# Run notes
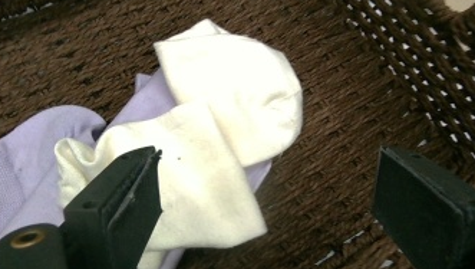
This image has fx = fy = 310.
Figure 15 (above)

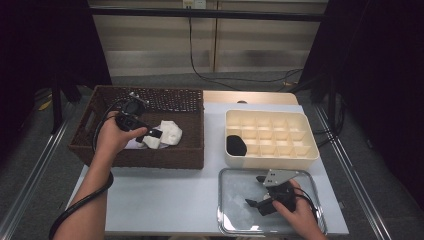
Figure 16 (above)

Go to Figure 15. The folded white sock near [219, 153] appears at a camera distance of 166 mm.
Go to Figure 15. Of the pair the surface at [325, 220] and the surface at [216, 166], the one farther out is the surface at [325, 220].
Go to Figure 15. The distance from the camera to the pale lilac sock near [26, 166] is 178 mm.
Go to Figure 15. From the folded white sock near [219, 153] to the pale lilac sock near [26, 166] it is 114 mm.
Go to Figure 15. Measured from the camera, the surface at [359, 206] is 204 mm away.
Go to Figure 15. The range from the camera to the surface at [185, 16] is 229 mm.
